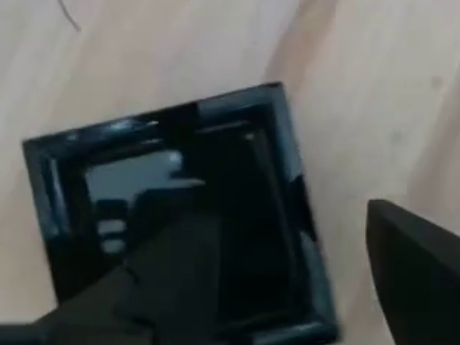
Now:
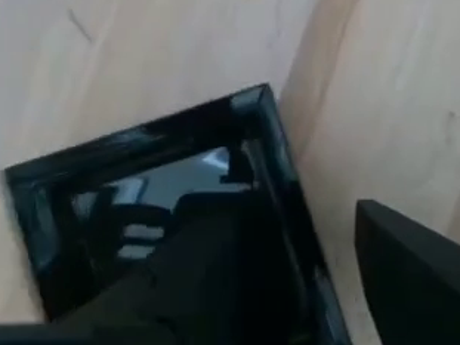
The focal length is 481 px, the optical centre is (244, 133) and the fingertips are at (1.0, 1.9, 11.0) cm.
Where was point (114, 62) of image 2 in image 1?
[98, 55]
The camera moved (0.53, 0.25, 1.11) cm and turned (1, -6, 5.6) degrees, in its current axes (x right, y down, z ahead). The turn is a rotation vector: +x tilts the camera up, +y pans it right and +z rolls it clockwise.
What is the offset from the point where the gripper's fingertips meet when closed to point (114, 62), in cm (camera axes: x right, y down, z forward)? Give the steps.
Same point in image 1: (98, 55)
Lens distortion: small
With the camera's turn undone = (98, 55) rotated by (-1, 6, -5.6) degrees = (145, 77)
Disparity in x = 145 - 114 = 31 px
Pixels from centre = 145 - 244 = -99 px
Depth = (focal length * move right - pixels from centre * move ahead) / disparity = (481 * 0.53 - (-99) * 1.11) / 31 = (254.93 - (-109.89)) / 31 = 364.82 / 31 = 11.8 cm
Right of the camera = (x - centre x) * depth / focal length = (114 - 244) * 11.8 / 481 = -3.2 cm
Down from the camera = (y - centre y) * depth / focal length = (62 - 133) * 11.8 / 481 = -1.7 cm
Offset = (right, down, depth) - fingertips = (-3.2, -1.7, 11.8) - (1.0, 1.9, 11.0) = (-4.2, -3.6, 0.8) cm
Would closing now pinch that exact spot? no
